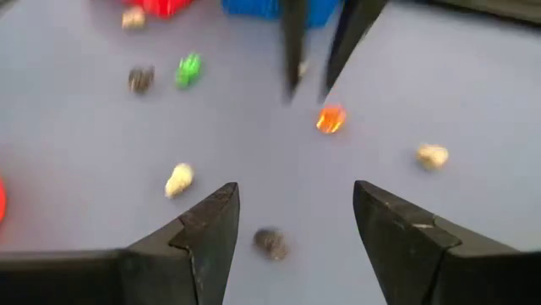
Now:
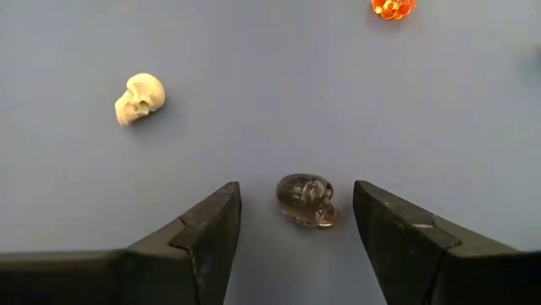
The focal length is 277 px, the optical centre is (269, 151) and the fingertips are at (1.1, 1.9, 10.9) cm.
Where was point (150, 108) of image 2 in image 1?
[185, 188]
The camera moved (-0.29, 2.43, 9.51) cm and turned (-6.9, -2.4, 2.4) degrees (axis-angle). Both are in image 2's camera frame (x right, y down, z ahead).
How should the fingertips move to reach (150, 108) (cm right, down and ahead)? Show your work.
In image 1: (185, 188)
Lens distortion: small
Corrected for the turn = (185, 188) rotated by (6.9, 2.4, -2.4) degrees = (199, 157)
Shift in x = 199 - 150 = 49 px
Pixels from centre = 199 - 269 = -70 px
Depth = (focal length × move right - pixels from centre × move ahead) / shift = (277 × (-0.29) - (-70) × 9.51) / 49 = (-80.33 - (-665.7)) / 49 = 585.37 / 49 = 11.9 cm
Right of the camera = (x - centre x) × depth / focal length = (150 - 269) × 11.9 / 277 = -5.1 cm
Down from the camera = (y - centre y) × depth / focal length = (108 - 151) × 11.9 / 277 = -1.8 cm
From the fingertips = (right, down, depth) - fingertips = (-5.1, -1.8, 11.9) - (1.1, 1.9, 10.9) = (-6.2, -3.7, 1.0) cm
Would closing now pinch that exact spot? no
